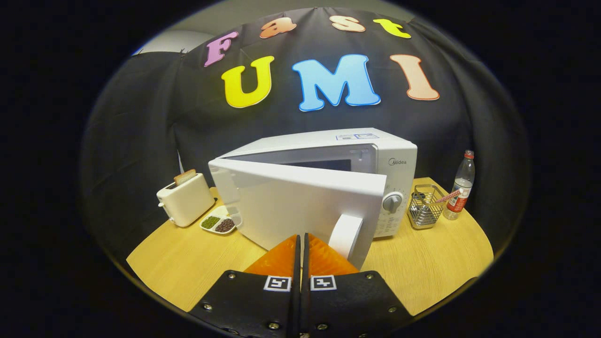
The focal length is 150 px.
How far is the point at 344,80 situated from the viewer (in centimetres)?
49.5

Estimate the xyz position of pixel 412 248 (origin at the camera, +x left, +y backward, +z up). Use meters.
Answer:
(-0.245, -0.243, -0.190)

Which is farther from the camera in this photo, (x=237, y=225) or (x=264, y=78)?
(x=264, y=78)

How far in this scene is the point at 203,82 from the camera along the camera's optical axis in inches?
23.38

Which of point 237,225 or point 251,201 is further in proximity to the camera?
point 237,225

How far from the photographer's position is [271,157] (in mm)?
247

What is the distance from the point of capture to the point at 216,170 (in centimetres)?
25.3

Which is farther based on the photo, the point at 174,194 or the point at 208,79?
the point at 208,79

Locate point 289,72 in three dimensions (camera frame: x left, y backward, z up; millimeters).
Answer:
(69, -546, 530)

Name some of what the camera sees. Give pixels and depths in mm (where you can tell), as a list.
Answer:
- wire basket (425, 209)
- wooden table (422, 270)
- white handle (346, 234): 114 mm
- cream toaster (185, 203): 433 mm
- plastic bottle (461, 188)
- white microwave (399, 162): 198 mm

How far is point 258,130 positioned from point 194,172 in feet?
1.21

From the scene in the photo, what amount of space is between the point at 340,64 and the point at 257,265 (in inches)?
28.99

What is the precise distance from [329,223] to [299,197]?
42mm

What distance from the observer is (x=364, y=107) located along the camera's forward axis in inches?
20.44

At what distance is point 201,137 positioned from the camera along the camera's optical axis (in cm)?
71.9

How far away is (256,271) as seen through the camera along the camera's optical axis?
78 mm

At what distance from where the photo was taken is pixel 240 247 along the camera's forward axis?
337 mm

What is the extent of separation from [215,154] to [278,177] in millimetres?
776
